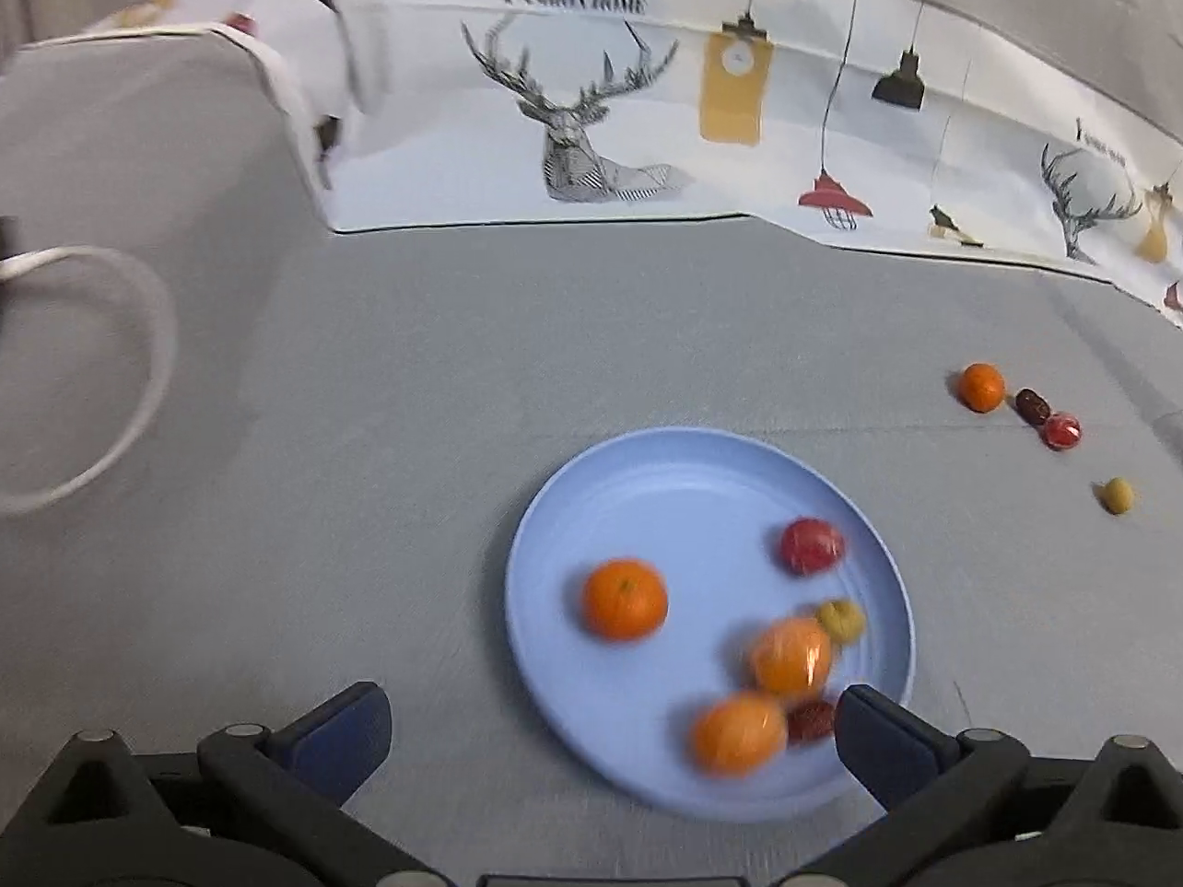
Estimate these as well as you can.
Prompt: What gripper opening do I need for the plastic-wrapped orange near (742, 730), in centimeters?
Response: roughly 4.2 centimeters

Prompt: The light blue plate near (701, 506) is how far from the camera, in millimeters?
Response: Its depth is about 350 millimeters.

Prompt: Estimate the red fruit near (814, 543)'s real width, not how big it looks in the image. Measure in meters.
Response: Approximately 0.031 meters.

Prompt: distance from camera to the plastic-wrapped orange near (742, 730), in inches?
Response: That's 10.5 inches.

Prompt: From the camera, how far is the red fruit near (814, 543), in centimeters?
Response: Its depth is about 33.4 centimeters.

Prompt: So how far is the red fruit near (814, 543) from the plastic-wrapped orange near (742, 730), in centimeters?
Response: ~11.0 centimeters

